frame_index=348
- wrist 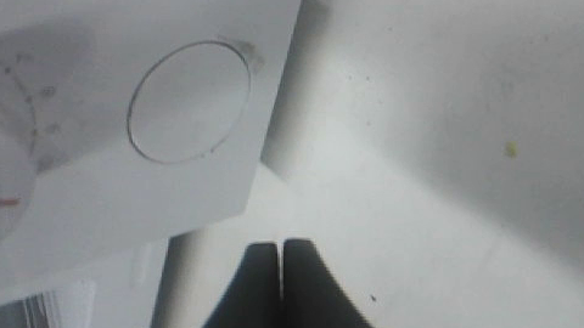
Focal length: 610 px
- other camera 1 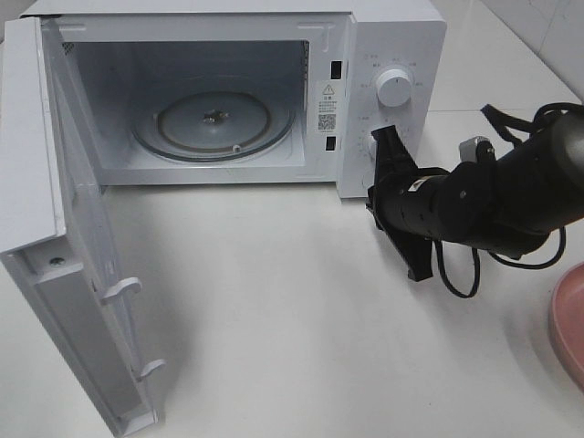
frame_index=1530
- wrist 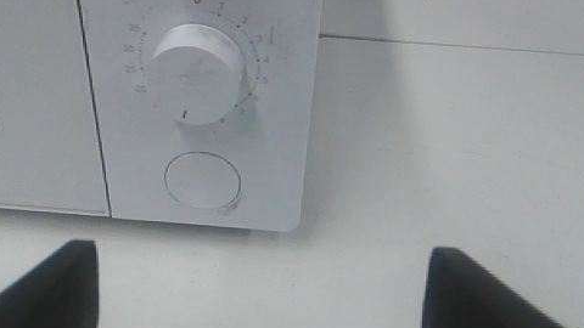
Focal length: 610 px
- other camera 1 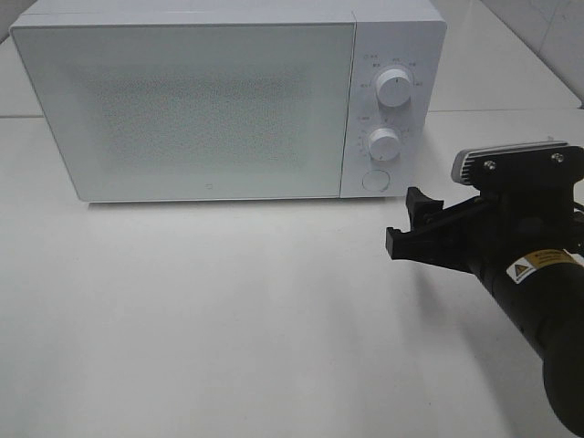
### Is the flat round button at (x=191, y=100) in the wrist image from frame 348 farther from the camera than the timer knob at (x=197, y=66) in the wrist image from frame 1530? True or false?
False.

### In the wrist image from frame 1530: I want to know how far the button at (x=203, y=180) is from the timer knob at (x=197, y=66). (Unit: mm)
70mm.

